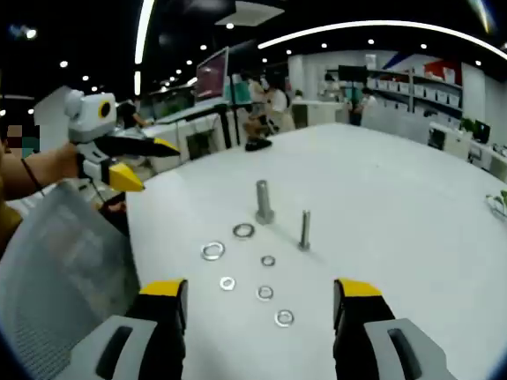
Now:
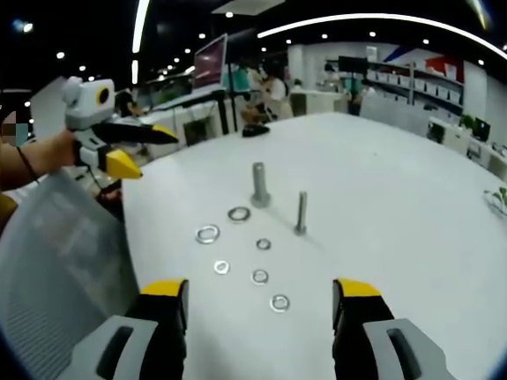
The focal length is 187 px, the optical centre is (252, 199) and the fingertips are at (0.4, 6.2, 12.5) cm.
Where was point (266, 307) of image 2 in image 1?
[271, 321]
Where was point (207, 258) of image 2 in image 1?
[213, 274]
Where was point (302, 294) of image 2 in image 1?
[307, 309]
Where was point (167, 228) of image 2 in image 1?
[172, 244]
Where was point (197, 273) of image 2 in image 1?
[202, 289]
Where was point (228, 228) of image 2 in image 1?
[233, 245]
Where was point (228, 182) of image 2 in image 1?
[231, 198]
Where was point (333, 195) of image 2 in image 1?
[336, 210]
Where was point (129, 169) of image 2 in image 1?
[132, 183]
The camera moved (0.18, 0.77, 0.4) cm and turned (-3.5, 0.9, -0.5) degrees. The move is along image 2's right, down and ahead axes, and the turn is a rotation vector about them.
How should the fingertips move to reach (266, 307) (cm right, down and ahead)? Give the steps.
In image 1: (271, 321)
Lens distortion: too large to triangulate
Depth: about 15.7 cm
Right of the camera: about 1.4 cm
Down from the camera: about 10.3 cm
From the fingertips = (right, down, depth) - fingertips = (1.4, 10.3, 15.7) - (0.4, 6.2, 12.5) = (1.0, 4.1, 3.2) cm
Between the fingers? no
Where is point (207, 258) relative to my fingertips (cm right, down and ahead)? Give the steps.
In image 1: (213, 274)
Lens distortion: small
With the camera's turn undone = (213, 274) rotated by (3.5, -0.9, 0.5) degrees = (210, 261)
Shift in x = 210 - 207 = 3 px, too small to triangulate
Depth: about 21.4 cm
Right of the camera: about -5.4 cm
Down from the camera: about 7.2 cm
From the fingertips = (right, down, depth) - fingertips = (-5.4, 7.2, 21.4) - (0.4, 6.2, 12.5) = (-5.8, 1.0, 8.9) cm
Between the fingers? no
